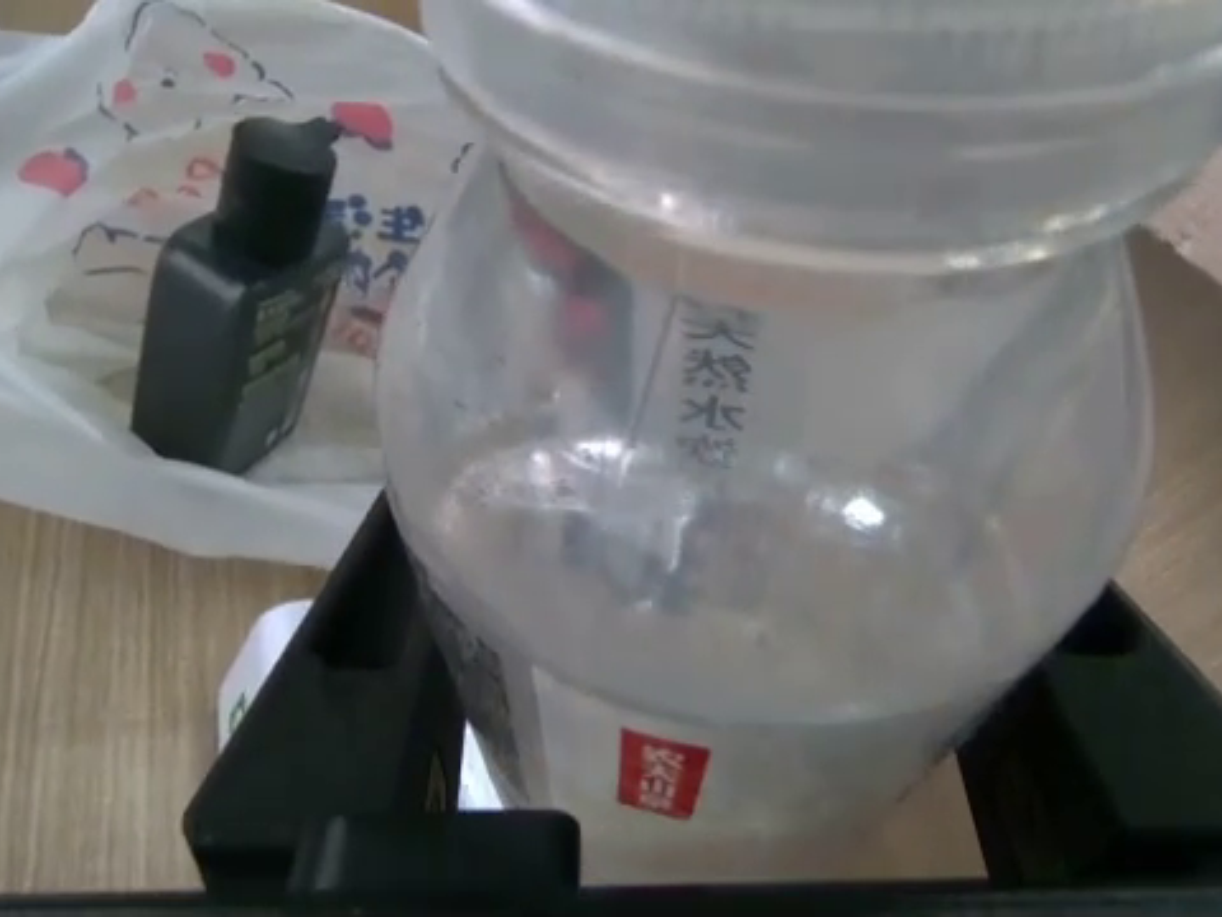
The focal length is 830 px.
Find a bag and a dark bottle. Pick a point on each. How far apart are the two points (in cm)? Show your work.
Bag: at (8, 154), depth ≈ 27.7 cm
Dark bottle: at (250, 263), depth ≈ 27.7 cm
Difference in the image plane ≈ 9.0 cm
Depth difference = 27.7 − 27.7 = 0.0 cm
Total distance = √(difference in the image plane² + depth difference²) = √(9.0² + 0.0²) = 9.0 cm
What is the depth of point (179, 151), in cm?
35.3
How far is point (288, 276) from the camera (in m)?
0.285
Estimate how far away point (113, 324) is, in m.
0.354
